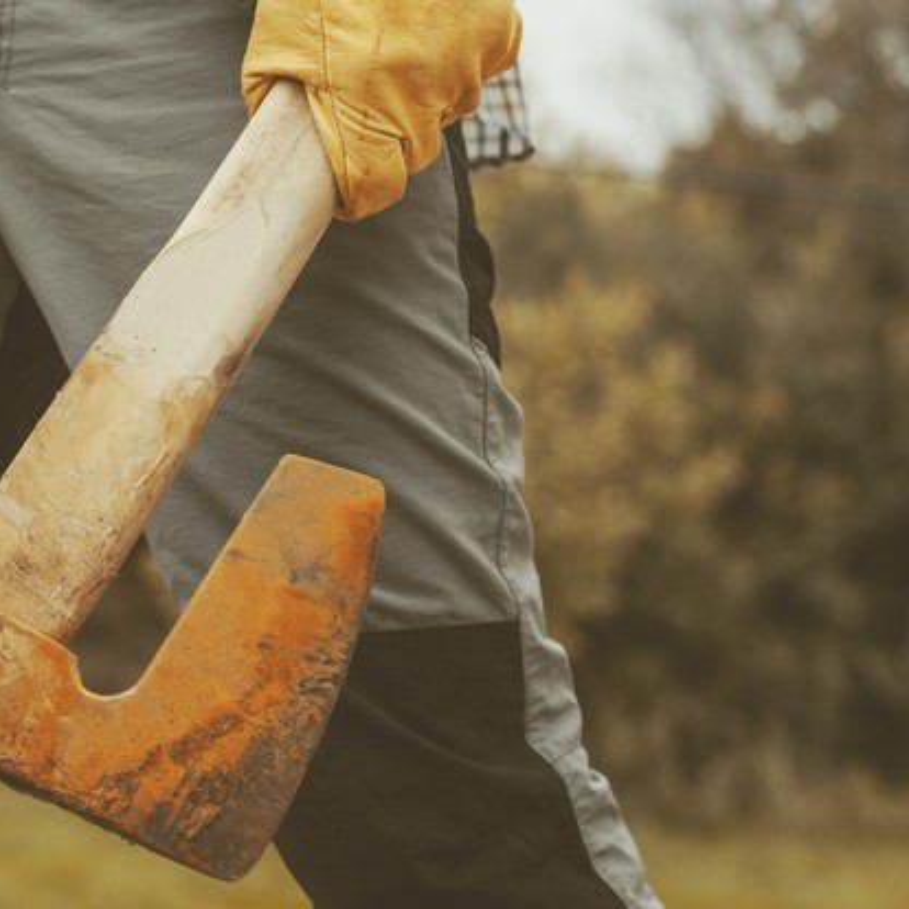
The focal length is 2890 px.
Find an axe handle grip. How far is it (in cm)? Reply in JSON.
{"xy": [150, 378], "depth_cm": 121.0}
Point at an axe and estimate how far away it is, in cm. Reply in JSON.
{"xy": [84, 530], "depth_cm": 119.7}
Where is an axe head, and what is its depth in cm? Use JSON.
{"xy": [181, 708], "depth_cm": 116.7}
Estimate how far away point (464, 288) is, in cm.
131.3
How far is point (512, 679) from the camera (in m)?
1.276
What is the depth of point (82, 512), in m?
1.198
